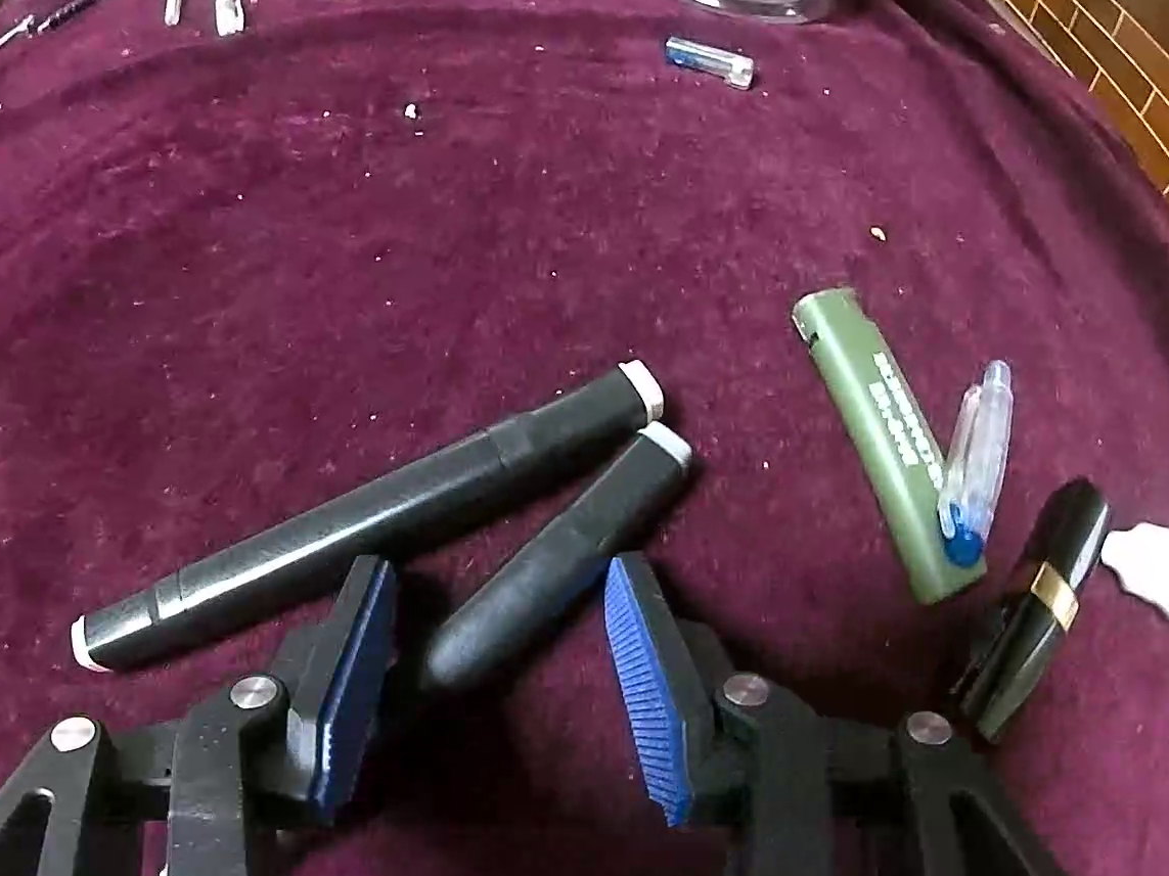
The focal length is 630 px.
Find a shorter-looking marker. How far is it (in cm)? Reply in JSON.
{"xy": [563, 557], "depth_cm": 11.9}
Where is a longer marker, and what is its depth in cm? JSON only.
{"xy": [368, 521], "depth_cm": 12.6}
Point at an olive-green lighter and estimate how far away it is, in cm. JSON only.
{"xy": [890, 455], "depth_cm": 11.9}
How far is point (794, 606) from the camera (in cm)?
11.8
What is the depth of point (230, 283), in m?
0.169
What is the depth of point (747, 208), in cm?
16.6
